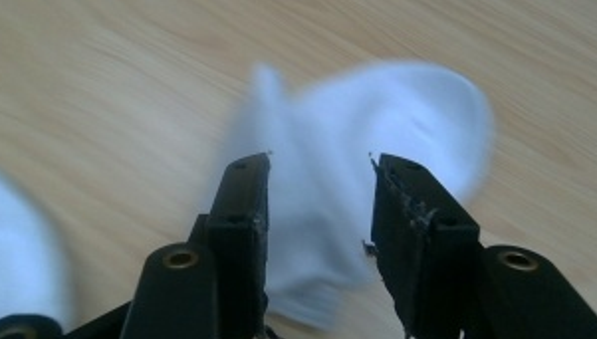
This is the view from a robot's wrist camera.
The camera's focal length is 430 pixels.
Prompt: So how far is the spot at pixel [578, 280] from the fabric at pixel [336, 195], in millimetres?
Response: About 118 millimetres.

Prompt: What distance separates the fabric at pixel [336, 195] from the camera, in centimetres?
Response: About 20 centimetres.

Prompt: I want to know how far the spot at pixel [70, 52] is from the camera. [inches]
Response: About 8 inches.

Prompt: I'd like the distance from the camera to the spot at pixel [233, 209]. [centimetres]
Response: About 8 centimetres.

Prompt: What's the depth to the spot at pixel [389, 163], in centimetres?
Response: About 10 centimetres.

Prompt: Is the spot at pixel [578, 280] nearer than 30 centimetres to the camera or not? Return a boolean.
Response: True

